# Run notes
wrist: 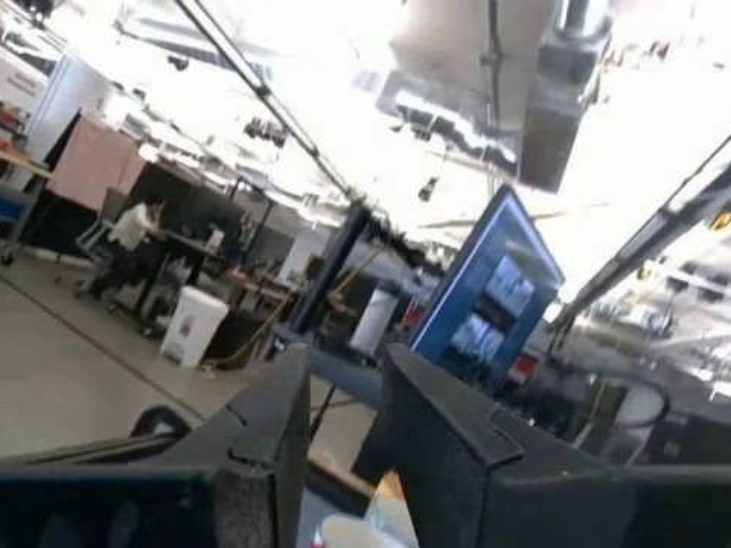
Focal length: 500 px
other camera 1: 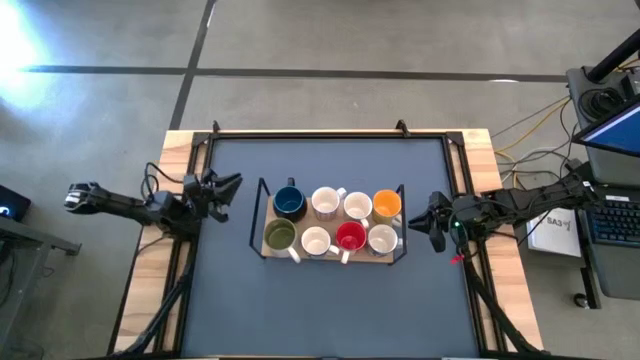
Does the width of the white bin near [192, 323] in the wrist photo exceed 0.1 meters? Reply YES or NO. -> YES.
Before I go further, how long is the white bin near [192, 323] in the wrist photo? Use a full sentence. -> The estimate for the length of the white bin near [192, 323] in the wrist photo is 0.54 meters.
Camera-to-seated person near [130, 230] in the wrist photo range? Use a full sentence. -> The depth of the seated person near [130, 230] in the wrist photo is 3.87 meters.
